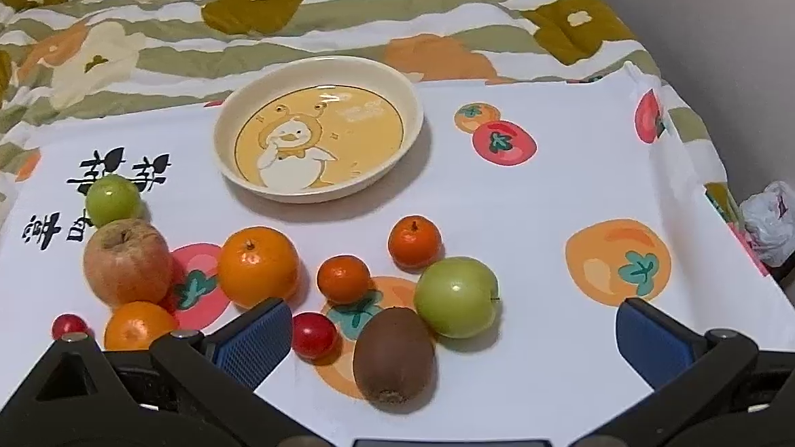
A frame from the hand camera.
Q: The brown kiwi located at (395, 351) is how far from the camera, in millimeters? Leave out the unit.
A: 292
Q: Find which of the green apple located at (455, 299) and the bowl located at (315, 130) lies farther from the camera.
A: bowl
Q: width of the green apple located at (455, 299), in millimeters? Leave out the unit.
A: 54
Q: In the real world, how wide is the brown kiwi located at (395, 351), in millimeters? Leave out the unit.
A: 49
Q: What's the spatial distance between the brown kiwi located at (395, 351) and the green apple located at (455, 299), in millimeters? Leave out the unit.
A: 50
